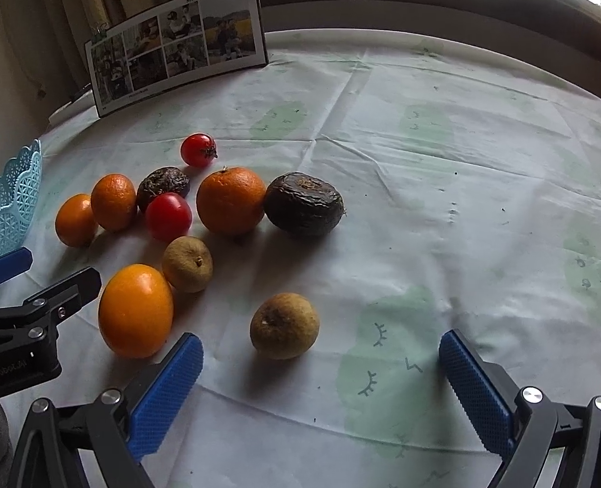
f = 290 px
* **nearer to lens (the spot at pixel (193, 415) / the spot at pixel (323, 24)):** The spot at pixel (193, 415)
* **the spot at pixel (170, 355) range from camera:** 0.092 meters
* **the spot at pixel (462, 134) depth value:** 0.196 meters
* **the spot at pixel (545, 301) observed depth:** 0.107 meters
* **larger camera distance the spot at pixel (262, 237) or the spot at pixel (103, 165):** The spot at pixel (103, 165)
